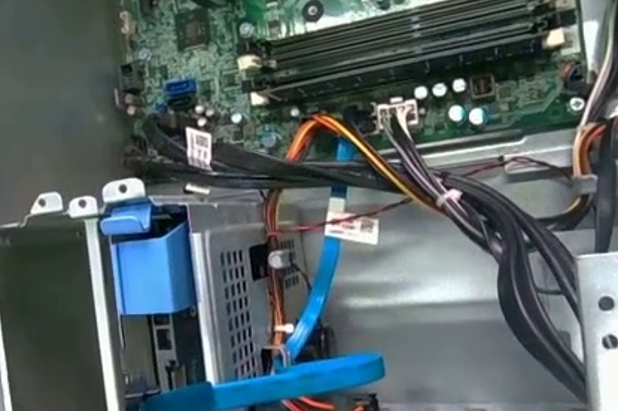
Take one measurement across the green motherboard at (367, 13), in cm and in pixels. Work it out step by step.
Real size ≈ 24.3 cm
Opposite edges: (121, 13), (577, 13)
Apparent size = 577 − 121 = 456 px
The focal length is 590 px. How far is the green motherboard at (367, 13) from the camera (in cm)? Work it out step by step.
Depth = focal length × real size ÷ apparent size = 590 × 24.3 ÷ 456 = 31.4 cm
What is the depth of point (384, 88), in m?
0.301
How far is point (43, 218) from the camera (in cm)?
22.9
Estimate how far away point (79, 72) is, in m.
0.314
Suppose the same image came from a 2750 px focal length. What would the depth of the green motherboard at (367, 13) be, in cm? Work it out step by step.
Depth = focal length × real size ÷ apparent size = 2750 × 24.3 ÷ 456 = 146.5 cm
